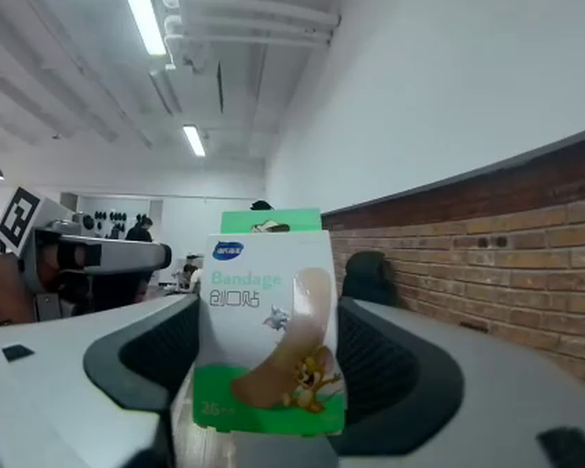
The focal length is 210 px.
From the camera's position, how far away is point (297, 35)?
1253 millimetres

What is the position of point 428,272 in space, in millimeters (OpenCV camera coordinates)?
(606, 187, 874)

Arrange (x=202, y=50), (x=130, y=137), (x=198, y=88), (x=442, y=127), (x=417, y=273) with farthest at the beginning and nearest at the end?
(x=130, y=137) > (x=198, y=88) > (x=202, y=50) > (x=417, y=273) > (x=442, y=127)

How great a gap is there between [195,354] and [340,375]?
0.222 ft

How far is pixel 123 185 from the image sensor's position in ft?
13.215

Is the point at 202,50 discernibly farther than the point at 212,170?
No

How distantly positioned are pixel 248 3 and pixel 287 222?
5.885 ft

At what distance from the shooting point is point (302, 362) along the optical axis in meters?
0.092

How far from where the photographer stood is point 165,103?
2059 mm

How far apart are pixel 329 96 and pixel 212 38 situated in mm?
1087

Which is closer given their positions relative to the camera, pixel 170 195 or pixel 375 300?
pixel 375 300

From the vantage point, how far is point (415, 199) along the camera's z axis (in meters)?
0.929

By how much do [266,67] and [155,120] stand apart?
2.655 m

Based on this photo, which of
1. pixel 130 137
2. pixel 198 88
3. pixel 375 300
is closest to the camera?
pixel 375 300

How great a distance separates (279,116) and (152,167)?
337.2 cm

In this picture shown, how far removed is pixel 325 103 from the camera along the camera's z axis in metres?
1.543

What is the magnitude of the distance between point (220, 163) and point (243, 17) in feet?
12.390

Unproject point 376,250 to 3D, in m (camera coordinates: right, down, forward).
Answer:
(0.508, 0.105, 1.248)

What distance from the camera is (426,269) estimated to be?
882 mm

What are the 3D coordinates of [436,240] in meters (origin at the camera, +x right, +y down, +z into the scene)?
(0.618, 0.045, 0.825)

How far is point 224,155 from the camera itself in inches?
177.38

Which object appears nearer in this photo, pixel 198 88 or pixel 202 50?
pixel 202 50

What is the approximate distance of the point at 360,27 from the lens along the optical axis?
90.1cm
